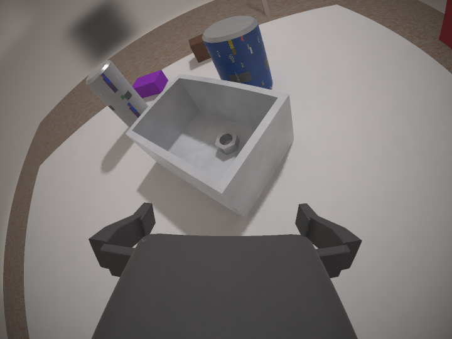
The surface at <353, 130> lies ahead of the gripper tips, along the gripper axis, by 9.2 cm.
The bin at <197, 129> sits 17.8 cm from the gripper's fingertips.
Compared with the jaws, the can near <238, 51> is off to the right.
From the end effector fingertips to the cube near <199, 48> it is 36.2 cm.
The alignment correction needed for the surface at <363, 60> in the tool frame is 23.4 cm to the right and 16.6 cm up.
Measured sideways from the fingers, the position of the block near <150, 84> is 14.8 cm to the left.
